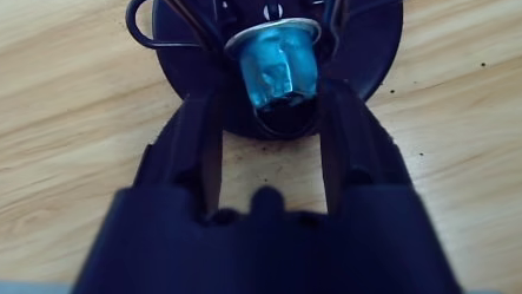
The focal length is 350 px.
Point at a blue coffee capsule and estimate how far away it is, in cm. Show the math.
Position in the image: (276, 73)
Edge pixels: (267, 23), (295, 104)
Apparent size = √((295 − 267)² + (104 − 23)²) = 86 px
Real size ≈ 3.0 cm
Depth = focal length × real size / apparent size = 350 × 3.0 / 86 = 12.2 cm
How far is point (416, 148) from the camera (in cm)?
15.0
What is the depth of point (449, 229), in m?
0.145
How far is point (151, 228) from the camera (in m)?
0.055
